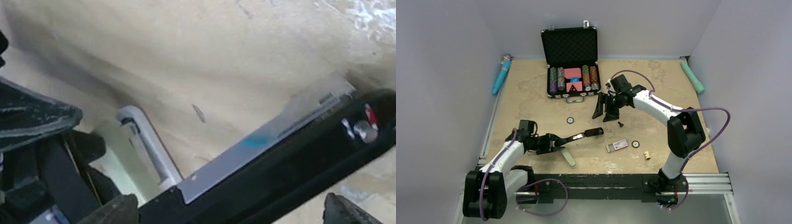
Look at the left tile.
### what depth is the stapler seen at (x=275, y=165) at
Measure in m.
0.206 m.

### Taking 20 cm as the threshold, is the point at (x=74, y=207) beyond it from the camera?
Yes.

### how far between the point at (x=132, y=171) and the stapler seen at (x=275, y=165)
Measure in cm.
17.2 cm.

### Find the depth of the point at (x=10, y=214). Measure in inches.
18.1 in.

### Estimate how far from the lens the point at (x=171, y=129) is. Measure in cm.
35.2 cm.

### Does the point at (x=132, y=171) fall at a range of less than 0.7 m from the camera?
Yes.

